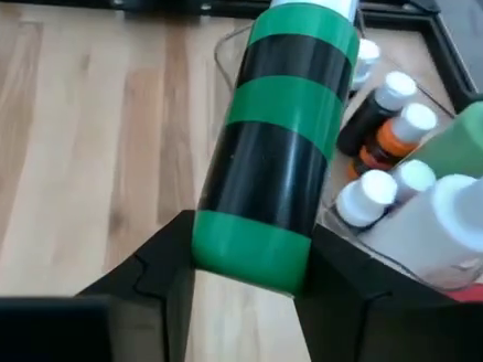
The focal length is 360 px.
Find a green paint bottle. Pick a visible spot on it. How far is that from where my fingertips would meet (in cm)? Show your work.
Where the fingertips would meet: at (243, 225), depth ≈ 10.9 cm
Green paint bottle: at (259, 198), depth ≈ 8.1 cm
Forward = object depth - fingertip depth = 8.1 - 10.9 = -2.8 cm
Right of the fingertips ≈ 0.1 cm
Down from the fingertips ≈ -1.1 cm
Straight-line distance = √(forward² + right² + down²) = √((-2.8)² + 0.1² + (-1.1)²) = 3.0 cm
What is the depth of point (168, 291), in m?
0.062
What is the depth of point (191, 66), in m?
0.426
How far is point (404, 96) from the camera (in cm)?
30.0
